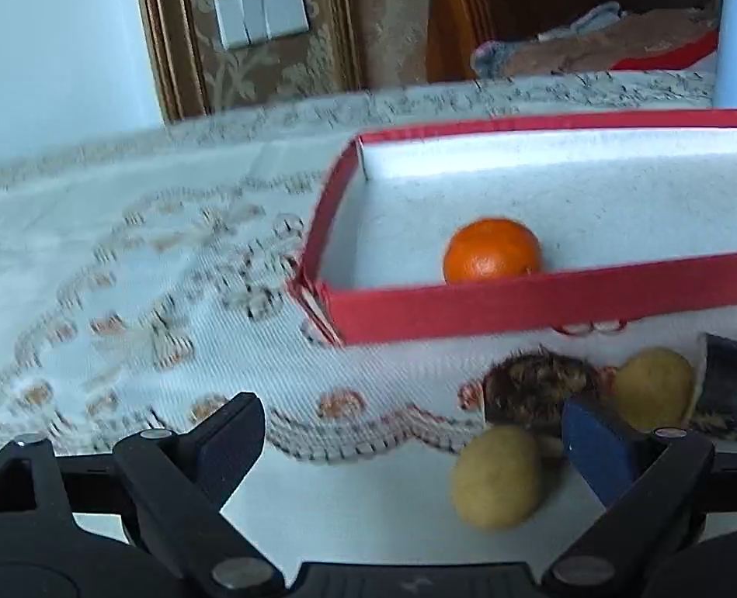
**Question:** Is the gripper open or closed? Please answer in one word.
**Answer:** Open

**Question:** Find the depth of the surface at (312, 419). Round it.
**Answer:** 8 in

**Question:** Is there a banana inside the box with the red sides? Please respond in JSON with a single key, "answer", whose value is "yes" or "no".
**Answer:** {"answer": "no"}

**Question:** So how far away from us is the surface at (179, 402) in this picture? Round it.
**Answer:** 9 in

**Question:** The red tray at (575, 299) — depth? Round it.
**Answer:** 9 in

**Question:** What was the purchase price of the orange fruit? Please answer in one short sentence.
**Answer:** The price of the fruit cannot be determined from the photo.

